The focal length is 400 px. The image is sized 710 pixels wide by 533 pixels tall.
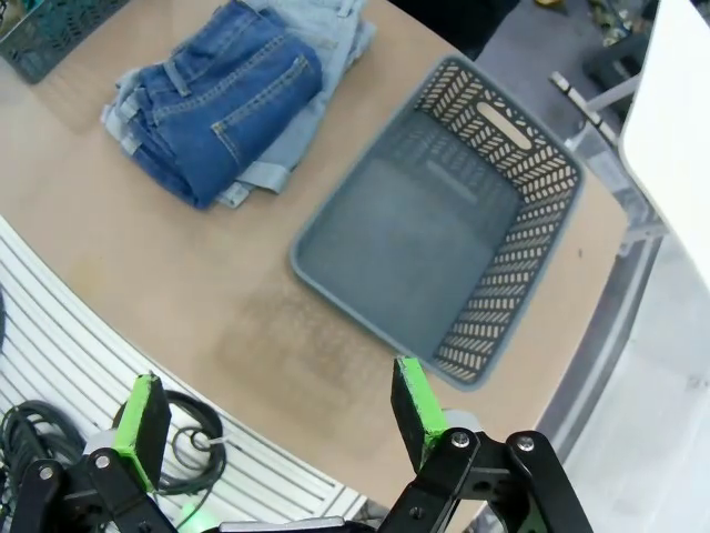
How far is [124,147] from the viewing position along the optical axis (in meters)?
0.383

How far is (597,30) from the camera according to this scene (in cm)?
183.7

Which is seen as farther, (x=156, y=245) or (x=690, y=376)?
(x=690, y=376)

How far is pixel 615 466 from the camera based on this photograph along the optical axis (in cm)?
119.5

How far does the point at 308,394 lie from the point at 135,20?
56.9cm

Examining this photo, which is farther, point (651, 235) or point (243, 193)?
point (651, 235)

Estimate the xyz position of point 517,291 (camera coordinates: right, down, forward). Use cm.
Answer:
(17.1, 1.7, 40.5)

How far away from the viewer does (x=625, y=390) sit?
4.608 feet

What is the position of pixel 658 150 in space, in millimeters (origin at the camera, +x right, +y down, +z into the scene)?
(635, -263, 646)

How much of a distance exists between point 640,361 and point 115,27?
2014mm

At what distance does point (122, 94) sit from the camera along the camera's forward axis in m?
0.374

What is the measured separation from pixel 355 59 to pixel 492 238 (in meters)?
0.303

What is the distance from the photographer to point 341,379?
1.504ft

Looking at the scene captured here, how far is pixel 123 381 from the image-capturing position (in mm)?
526

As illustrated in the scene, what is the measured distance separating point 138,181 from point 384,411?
1.332ft

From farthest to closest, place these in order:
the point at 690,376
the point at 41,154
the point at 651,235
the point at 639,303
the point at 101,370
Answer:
the point at 639,303 → the point at 690,376 → the point at 651,235 → the point at 101,370 → the point at 41,154

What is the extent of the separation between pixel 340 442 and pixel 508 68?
1.804 m

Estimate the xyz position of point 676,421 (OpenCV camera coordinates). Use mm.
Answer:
(1175, 535, 1068)

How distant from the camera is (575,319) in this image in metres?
0.539

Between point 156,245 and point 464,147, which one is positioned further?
point 464,147

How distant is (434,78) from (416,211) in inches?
6.49

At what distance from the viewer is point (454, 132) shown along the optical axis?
20.06 inches

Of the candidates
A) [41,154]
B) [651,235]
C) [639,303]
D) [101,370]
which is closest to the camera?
[41,154]
